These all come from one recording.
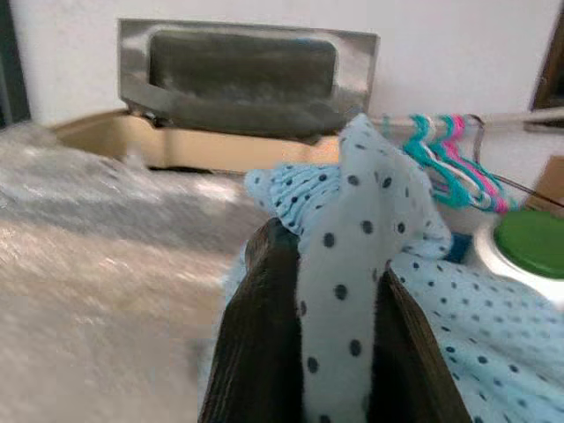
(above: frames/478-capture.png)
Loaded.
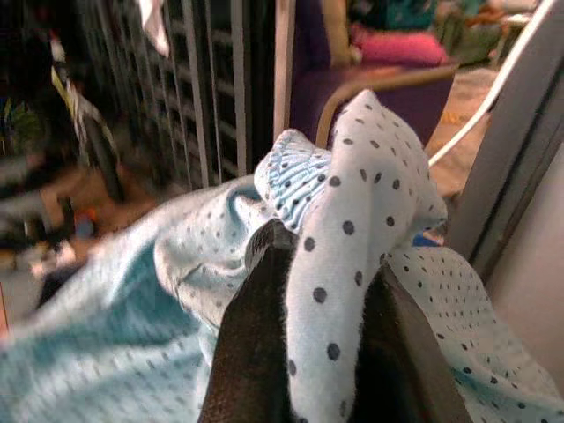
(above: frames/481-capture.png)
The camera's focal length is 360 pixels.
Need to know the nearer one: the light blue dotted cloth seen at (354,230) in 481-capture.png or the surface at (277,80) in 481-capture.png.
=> light blue dotted cloth seen at (354,230) in 481-capture.png
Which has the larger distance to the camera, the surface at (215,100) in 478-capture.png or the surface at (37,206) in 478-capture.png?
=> surface at (215,100) in 478-capture.png
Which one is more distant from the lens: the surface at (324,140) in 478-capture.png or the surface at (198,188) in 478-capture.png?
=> surface at (324,140) in 478-capture.png
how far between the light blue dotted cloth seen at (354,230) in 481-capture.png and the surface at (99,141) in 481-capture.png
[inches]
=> 52.7
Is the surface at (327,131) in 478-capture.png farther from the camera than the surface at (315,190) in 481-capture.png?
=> yes
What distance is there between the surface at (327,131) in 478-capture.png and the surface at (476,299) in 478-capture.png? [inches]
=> 17.8
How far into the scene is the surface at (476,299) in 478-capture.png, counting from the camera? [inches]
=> 4.4
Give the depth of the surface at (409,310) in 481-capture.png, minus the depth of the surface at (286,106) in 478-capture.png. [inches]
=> -18.8
